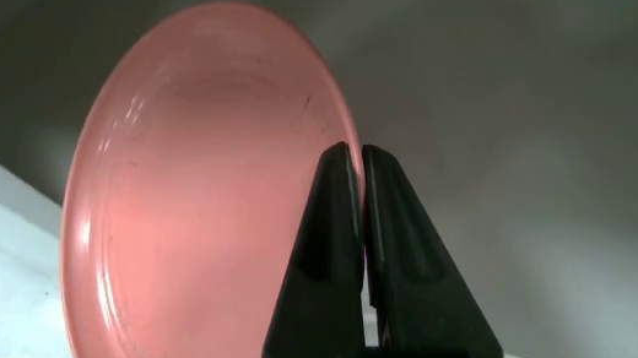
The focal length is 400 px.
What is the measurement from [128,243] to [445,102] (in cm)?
25.9

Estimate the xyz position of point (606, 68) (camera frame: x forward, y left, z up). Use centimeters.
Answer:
(31.8, -23.4, 9.1)

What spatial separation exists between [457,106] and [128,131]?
0.248m

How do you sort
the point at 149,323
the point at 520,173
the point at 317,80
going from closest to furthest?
the point at 317,80 < the point at 149,323 < the point at 520,173

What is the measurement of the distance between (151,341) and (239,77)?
12.2 centimetres

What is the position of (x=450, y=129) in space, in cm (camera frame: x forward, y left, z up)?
(31.4, -10.4, 3.9)

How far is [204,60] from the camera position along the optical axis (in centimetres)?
16.9

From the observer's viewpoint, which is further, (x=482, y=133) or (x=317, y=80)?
(x=482, y=133)

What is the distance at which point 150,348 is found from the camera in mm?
180

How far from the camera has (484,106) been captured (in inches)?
12.65

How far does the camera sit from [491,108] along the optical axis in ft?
1.044

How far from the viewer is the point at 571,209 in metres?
0.258

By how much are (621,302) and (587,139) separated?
12.0 cm

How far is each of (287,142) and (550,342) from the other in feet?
0.606

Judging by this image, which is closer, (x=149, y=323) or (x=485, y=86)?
(x=149, y=323)

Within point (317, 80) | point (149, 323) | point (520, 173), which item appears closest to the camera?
point (317, 80)

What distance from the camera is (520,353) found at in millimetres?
220

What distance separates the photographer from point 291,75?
149mm

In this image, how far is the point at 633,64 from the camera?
315 millimetres

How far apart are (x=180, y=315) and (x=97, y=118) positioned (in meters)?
0.100

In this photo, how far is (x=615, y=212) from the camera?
250 millimetres

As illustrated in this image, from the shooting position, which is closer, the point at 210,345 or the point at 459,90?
the point at 210,345

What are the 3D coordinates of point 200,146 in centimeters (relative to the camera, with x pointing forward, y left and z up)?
(17.8, 5.3, 1.4)
